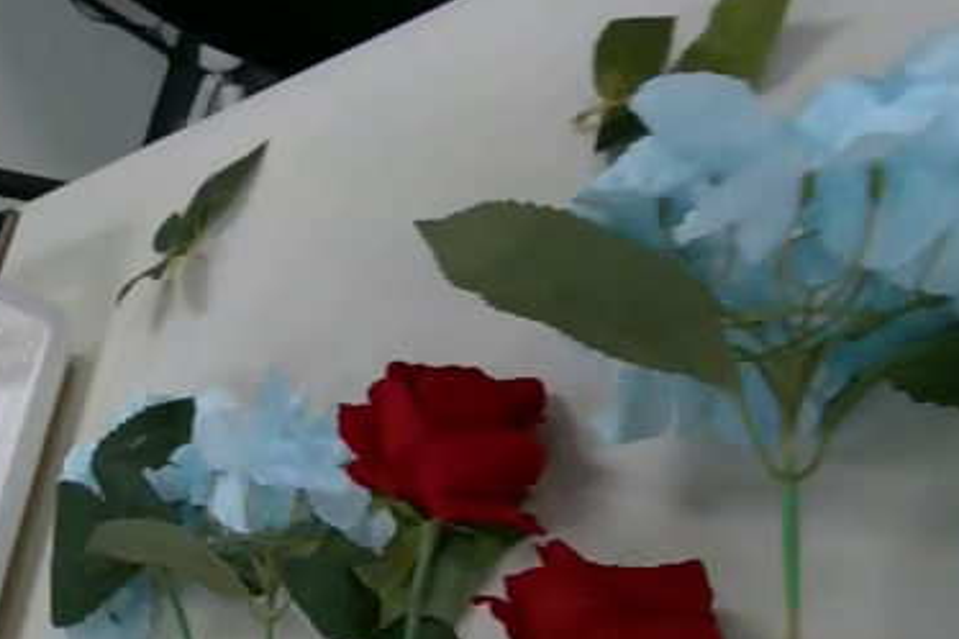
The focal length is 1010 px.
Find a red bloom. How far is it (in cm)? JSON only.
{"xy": [437, 440], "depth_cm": 38.7}
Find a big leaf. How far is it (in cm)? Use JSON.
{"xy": [596, 286], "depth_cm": 30.3}
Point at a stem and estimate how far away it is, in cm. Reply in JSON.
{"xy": [429, 537], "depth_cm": 43.2}
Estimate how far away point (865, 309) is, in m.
0.281
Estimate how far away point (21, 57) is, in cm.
264.5
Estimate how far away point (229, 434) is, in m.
0.471
